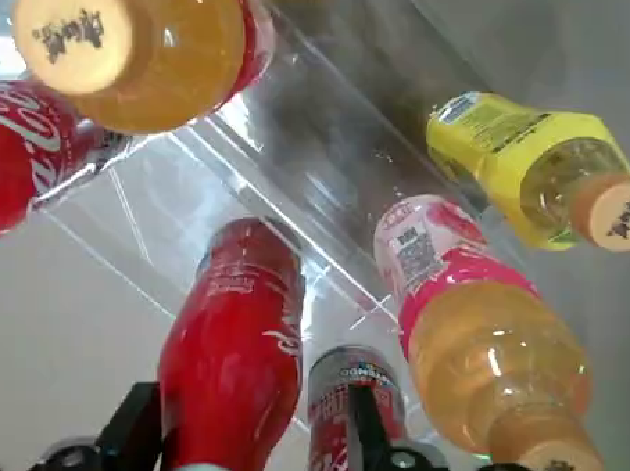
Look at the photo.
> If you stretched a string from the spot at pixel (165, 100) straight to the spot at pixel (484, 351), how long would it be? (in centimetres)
Roughly 14.3 cm.
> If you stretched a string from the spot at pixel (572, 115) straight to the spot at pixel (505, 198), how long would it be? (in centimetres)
Roughly 4.9 cm.
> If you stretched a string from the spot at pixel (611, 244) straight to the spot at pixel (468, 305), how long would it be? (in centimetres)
Roughly 6.1 cm.
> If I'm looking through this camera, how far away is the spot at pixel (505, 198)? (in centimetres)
Depth: 26.4 cm.
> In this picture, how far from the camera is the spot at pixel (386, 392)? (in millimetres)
Its depth is about 275 mm.
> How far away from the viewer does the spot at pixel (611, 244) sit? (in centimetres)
Looks like 21.9 cm.
